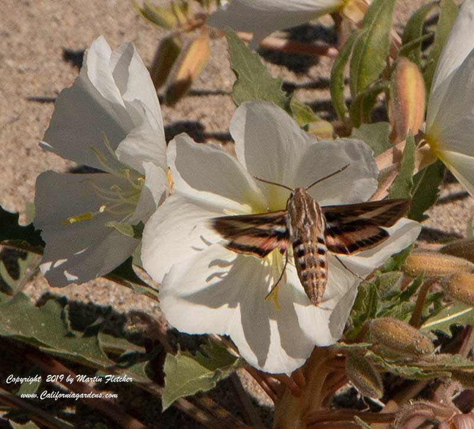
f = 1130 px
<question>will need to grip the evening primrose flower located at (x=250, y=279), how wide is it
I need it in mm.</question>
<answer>The evening primrose flower located at (x=250, y=279) measures 83 mm across.</answer>
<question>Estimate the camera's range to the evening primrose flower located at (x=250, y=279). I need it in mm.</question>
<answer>The evening primrose flower located at (x=250, y=279) has a depth from the camera of 373 mm.</answer>
